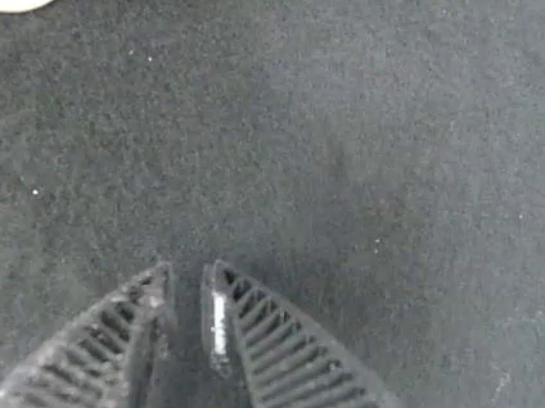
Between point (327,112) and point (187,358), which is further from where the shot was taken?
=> point (327,112)
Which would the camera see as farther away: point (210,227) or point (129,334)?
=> point (210,227)
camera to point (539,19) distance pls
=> roughly 0.222 meters
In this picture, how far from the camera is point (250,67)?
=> roughly 0.170 meters
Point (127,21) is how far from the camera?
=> roughly 0.156 meters
